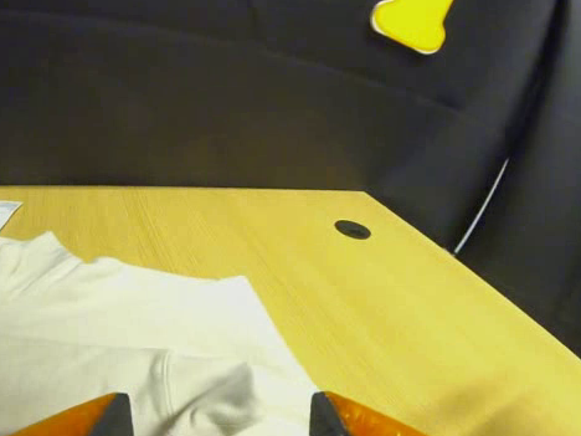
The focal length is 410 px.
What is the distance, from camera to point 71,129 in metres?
0.39

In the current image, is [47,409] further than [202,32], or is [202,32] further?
[202,32]

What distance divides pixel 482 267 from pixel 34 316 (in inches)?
29.55

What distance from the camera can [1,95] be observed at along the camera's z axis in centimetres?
31.5

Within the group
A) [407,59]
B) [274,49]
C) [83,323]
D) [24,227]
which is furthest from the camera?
[407,59]

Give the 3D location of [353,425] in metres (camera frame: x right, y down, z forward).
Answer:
(0.023, 0.076, 0.113)

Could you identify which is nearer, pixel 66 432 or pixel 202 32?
pixel 66 432

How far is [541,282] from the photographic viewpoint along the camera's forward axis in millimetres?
666

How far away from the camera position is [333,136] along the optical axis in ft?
1.92

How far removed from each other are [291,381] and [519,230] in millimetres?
633

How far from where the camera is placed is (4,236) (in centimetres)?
32.0

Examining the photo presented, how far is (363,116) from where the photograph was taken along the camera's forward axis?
22.96 inches

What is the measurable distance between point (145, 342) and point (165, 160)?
0.994 ft

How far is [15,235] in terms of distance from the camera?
32.7cm

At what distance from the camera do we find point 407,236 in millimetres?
617

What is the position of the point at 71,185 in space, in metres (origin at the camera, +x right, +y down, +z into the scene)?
(-0.271, -0.048, 0.440)

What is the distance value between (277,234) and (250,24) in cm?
28.9
